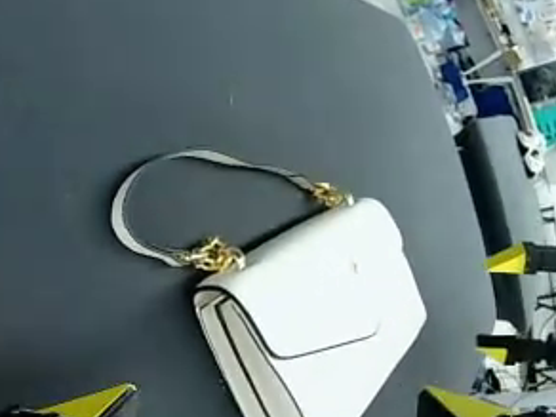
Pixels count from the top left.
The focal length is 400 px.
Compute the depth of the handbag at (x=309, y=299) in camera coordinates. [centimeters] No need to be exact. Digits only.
26

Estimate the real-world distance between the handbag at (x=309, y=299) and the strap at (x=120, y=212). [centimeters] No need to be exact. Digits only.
13

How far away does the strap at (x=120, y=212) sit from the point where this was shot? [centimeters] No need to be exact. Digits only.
23

